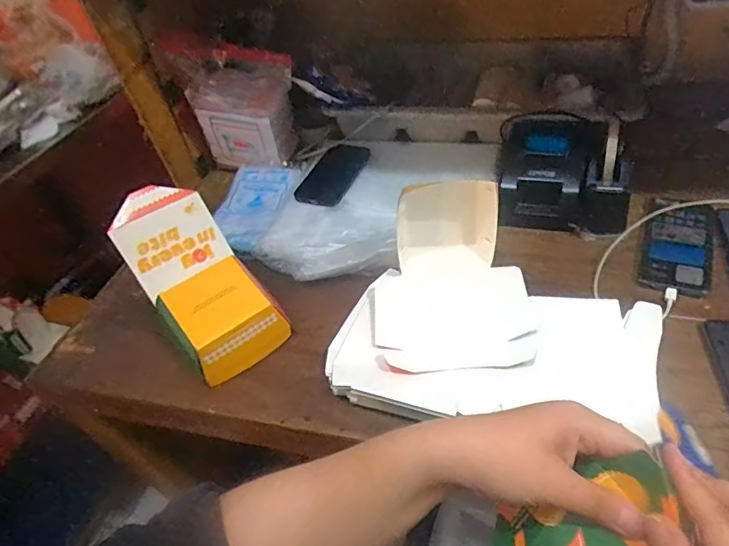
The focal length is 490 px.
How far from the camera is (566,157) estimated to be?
64.6cm

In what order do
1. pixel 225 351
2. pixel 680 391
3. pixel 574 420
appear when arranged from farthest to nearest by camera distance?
pixel 225 351 > pixel 680 391 > pixel 574 420

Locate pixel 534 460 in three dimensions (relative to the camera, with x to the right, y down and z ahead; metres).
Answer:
(0.098, 0.109, 0.275)

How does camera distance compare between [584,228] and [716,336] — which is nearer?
[716,336]

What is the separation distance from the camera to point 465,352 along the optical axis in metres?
0.510

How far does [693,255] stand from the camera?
55.9 cm

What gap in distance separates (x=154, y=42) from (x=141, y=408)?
475 mm

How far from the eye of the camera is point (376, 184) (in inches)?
29.12

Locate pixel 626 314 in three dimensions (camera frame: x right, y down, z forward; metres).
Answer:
(0.270, 0.043, 0.482)

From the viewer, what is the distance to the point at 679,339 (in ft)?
1.602

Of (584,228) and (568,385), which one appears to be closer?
(568,385)

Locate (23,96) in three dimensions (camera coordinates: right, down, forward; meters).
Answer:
(-0.729, -0.380, 1.130)

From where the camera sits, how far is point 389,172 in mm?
747

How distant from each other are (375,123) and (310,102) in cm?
10.1

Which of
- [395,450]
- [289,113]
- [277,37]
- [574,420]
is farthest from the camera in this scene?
[289,113]

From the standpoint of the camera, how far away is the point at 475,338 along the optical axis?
0.519 m

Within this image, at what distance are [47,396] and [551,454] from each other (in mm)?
602

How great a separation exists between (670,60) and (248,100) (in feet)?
2.225

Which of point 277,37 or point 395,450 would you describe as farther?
point 277,37

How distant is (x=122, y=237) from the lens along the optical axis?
22.76 inches

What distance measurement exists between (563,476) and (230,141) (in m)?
0.679

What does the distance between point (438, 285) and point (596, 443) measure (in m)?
0.313

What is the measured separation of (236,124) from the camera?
2.484 ft
